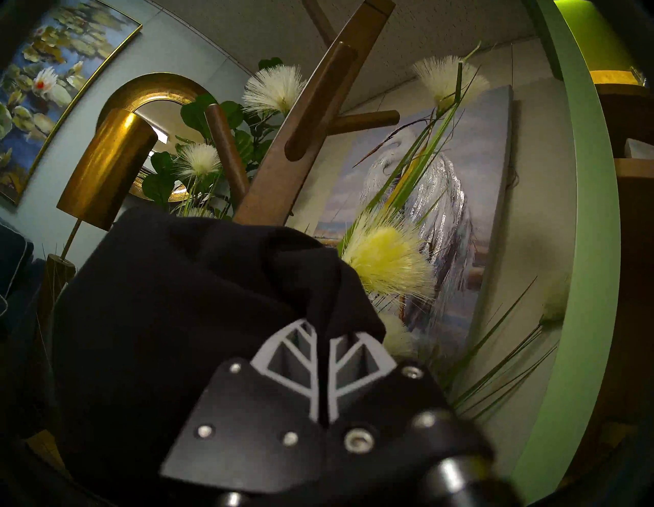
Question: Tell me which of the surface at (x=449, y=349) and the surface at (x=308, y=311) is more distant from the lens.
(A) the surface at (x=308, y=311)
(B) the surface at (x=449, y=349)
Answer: B

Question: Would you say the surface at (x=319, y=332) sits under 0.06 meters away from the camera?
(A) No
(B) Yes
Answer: A

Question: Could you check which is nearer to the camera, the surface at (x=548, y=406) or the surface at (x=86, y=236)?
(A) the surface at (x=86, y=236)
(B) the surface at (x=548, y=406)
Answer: B

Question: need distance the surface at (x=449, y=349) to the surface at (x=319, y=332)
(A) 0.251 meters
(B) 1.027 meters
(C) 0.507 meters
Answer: C

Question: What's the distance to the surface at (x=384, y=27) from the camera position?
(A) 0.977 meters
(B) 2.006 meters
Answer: A

